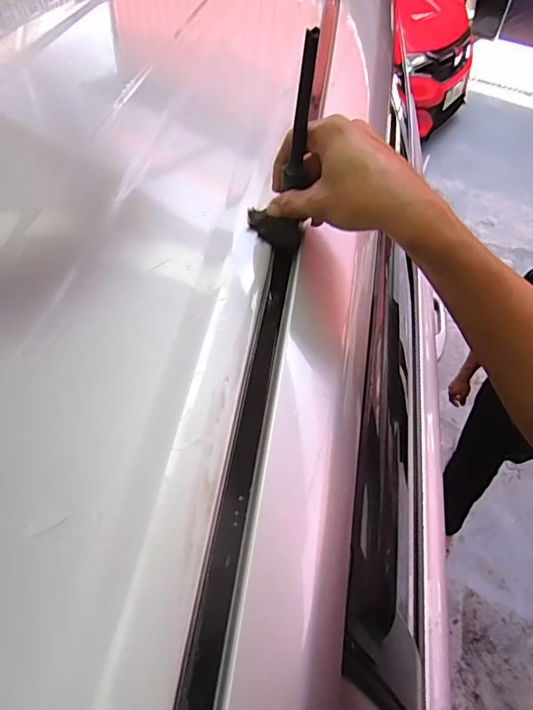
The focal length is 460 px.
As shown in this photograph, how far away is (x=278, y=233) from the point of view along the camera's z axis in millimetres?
428

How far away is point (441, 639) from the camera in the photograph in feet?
2.271

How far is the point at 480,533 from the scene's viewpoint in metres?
2.008

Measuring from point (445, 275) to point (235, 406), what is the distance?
180 millimetres

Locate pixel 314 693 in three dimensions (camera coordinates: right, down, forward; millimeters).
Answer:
(26, 186, 249)

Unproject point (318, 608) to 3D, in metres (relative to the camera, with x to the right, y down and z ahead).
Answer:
(0.031, 0.152, 0.274)

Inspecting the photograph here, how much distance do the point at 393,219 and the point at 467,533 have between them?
2082mm

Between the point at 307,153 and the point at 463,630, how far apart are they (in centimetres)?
198.6

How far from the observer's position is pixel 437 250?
0.329m

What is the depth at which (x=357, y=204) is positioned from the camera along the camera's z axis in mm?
341

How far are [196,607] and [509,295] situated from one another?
28.6 centimetres

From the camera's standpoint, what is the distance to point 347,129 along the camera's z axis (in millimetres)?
351

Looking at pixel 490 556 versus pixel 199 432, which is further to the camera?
pixel 490 556

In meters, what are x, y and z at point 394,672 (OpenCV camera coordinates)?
(0.157, 0.391, 0.560)

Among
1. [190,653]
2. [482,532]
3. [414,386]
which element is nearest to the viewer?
[190,653]

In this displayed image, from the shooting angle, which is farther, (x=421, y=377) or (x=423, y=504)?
(x=421, y=377)

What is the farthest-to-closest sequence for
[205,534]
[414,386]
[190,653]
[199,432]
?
[414,386] → [199,432] → [205,534] → [190,653]

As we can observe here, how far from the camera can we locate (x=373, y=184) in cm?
33.3

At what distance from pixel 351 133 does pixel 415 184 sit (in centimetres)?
6.6

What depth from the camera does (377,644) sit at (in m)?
0.568

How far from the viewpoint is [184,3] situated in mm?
802

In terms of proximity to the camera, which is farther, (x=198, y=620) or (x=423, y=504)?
(x=423, y=504)

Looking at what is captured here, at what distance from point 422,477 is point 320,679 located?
611 mm
